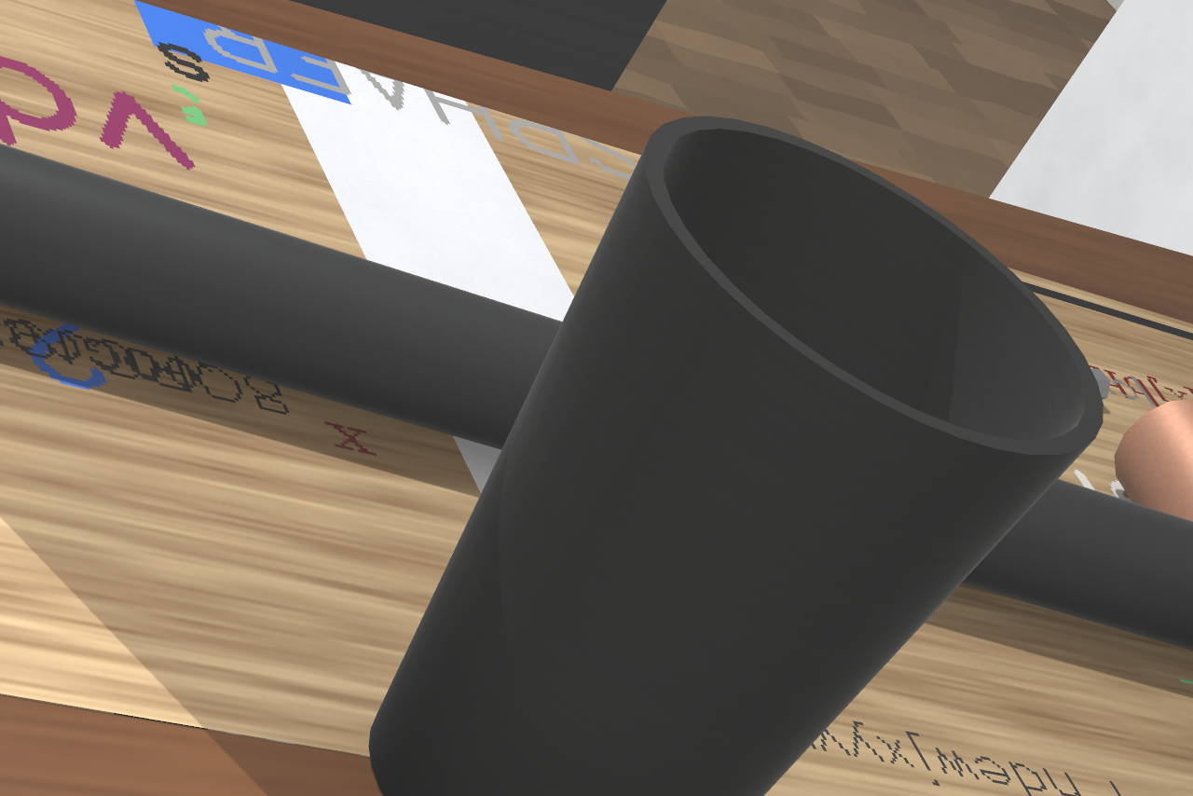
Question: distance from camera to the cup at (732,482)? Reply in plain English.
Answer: The distance from the camera to the cup at (732,482) is 43.0 centimetres.

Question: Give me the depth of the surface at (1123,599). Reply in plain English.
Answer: The camera is separated from the surface at (1123,599) by 63.4 centimetres.

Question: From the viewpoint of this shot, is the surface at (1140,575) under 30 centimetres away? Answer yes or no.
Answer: no

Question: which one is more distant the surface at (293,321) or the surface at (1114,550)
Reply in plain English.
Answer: When the surface at (293,321) and the surface at (1114,550) are compared by camera distance, the farther is the surface at (1114,550).

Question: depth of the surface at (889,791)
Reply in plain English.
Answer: From the viewpoint of this photo, the surface at (889,791) is 55.6 centimetres away.

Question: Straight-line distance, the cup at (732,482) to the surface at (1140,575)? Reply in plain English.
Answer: The cup at (732,482) and the surface at (1140,575) are 22.3 centimetres apart.

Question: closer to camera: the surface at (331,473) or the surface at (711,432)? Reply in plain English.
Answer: Comparing the surface at (331,473) and the surface at (711,432), the smaller distance from the camera belongs to the surface at (711,432).

